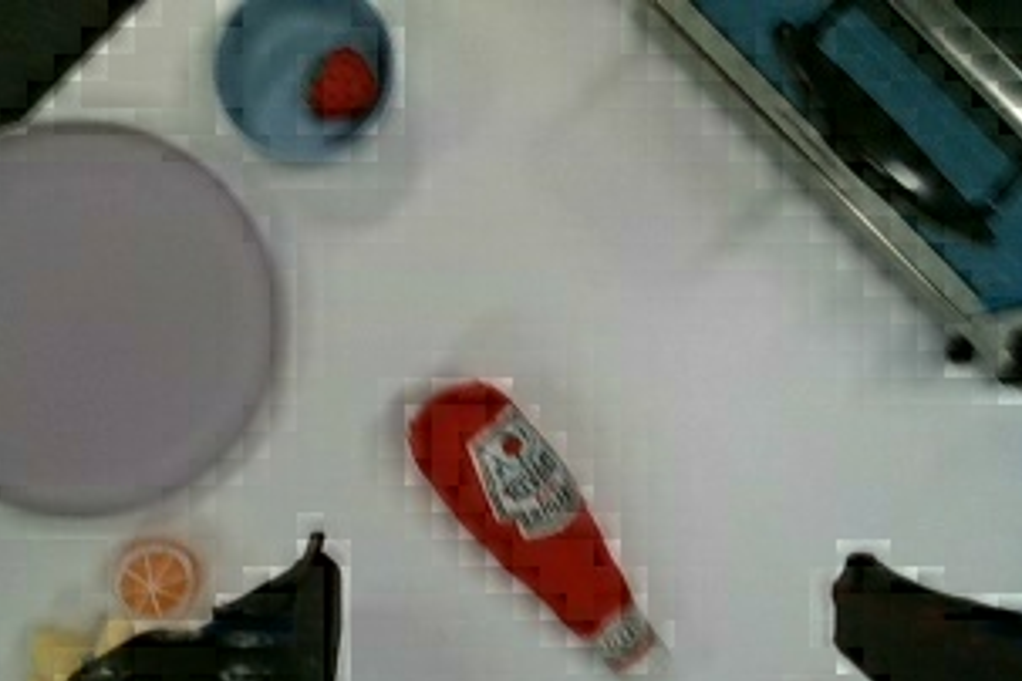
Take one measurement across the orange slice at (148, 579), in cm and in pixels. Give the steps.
True span ~ 4.8 cm
Endpoints: (116, 579), (197, 579)
Span in the image = 197 - 116 = 81 px
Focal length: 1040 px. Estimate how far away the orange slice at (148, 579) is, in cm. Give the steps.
Depth = focal length * true span / span in the image = 1040 * 4.8 / 81 = 61.6 cm
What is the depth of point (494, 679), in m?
0.641
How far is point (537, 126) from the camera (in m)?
0.630
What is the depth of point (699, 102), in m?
0.629
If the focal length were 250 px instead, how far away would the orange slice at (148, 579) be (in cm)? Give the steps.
Depth = focal length * true span / span in the image = 250 * 4.8 / 81 = 14.8 cm
